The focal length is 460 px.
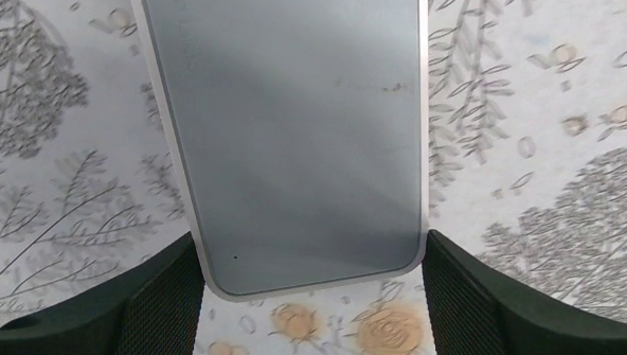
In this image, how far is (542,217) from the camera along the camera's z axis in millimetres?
157

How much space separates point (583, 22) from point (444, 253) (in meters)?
0.08

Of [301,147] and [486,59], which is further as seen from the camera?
[486,59]

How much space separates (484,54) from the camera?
0.14 meters

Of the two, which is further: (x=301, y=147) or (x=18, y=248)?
(x=18, y=248)

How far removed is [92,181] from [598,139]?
175mm

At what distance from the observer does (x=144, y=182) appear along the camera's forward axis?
166mm

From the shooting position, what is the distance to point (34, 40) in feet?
0.48

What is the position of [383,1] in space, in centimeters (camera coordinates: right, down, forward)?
(1.5, -3.8, 9.9)

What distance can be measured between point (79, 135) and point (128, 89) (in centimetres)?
2.7

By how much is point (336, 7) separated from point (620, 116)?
0.10m

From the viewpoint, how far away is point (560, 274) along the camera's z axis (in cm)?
16.7

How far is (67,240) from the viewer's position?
0.592 ft

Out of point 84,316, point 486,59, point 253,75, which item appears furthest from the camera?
point 486,59

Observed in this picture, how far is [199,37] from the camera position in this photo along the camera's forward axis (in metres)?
0.10

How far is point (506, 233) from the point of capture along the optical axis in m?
0.16

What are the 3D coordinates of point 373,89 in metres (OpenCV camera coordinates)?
(0.014, -0.021, 0.107)

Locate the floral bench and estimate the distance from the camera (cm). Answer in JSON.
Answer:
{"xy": [615, 183], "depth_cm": 14.9}
